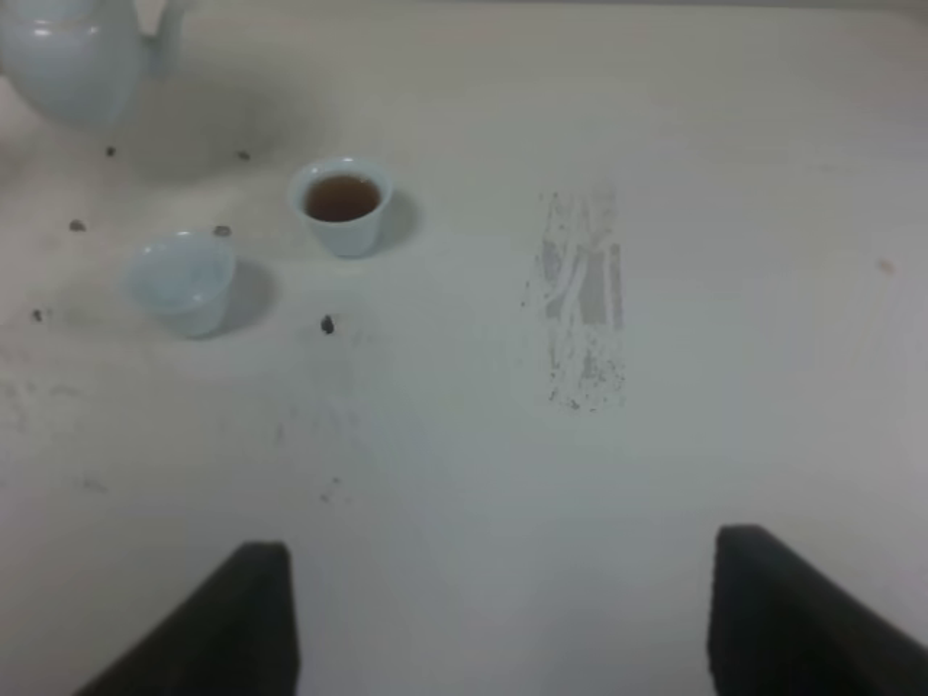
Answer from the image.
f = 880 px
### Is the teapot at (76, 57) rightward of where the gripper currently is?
No.

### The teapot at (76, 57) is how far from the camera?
40.6 cm.

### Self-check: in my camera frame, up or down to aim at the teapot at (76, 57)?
Up.

